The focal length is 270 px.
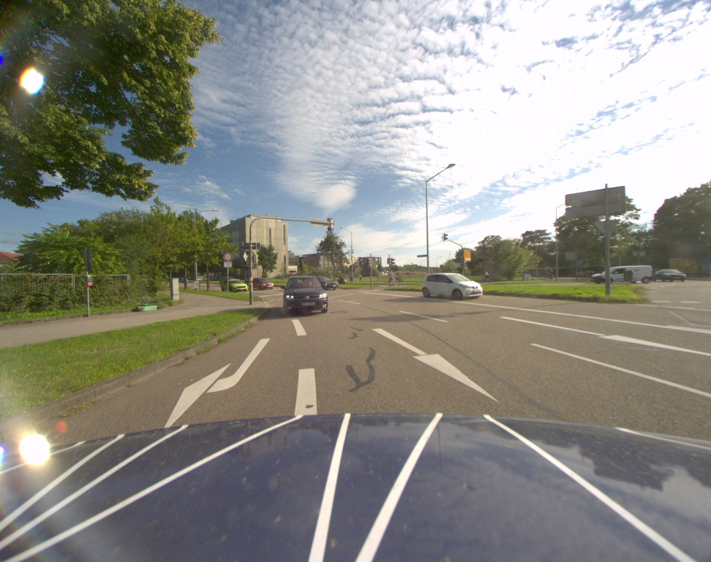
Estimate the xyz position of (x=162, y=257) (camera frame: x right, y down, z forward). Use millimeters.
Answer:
(-17082, -2073, 23406)

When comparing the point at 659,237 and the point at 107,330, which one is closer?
the point at 107,330

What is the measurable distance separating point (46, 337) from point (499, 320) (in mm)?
13858

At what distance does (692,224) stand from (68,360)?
72024 mm

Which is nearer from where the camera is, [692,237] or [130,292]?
[130,292]

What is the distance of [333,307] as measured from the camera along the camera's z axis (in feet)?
47.4

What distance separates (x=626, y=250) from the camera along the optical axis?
55147 mm

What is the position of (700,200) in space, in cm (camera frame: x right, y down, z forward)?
(5477, -1281, 4441)

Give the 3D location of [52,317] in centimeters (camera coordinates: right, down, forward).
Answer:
(-1284, 154, 1113)

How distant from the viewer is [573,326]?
7848mm

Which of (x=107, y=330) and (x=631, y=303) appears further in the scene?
(x=631, y=303)

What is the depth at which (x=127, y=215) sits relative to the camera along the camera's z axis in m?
23.6

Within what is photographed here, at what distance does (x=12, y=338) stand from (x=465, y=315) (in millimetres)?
14300

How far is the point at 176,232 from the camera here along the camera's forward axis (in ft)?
85.1

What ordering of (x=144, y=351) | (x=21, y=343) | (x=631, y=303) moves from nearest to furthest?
(x=144, y=351)
(x=21, y=343)
(x=631, y=303)

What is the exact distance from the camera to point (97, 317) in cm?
1108

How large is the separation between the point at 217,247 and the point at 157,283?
709 cm

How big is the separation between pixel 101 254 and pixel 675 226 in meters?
79.0

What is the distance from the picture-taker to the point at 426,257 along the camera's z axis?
24441 mm

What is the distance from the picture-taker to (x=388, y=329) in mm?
8353

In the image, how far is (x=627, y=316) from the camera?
359 inches

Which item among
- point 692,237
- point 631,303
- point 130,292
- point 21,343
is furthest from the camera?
point 692,237

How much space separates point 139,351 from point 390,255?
24.9m
